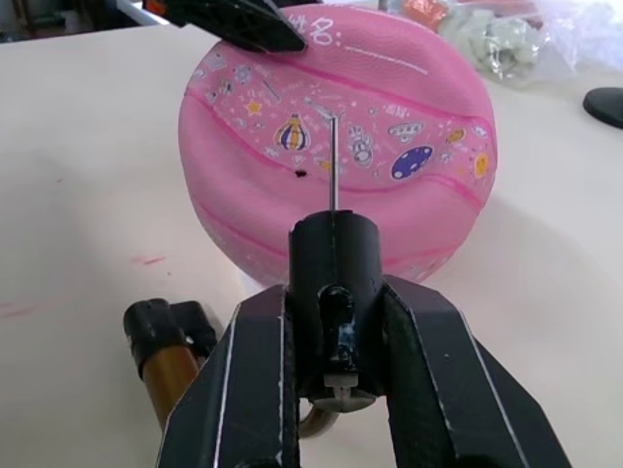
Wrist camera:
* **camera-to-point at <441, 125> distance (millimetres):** 258
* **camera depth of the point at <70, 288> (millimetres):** 325
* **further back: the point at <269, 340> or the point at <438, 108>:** point at <438, 108>
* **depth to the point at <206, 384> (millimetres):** 66
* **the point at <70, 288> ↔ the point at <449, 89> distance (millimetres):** 248
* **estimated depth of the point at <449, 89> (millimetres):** 258
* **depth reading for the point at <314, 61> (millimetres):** 275
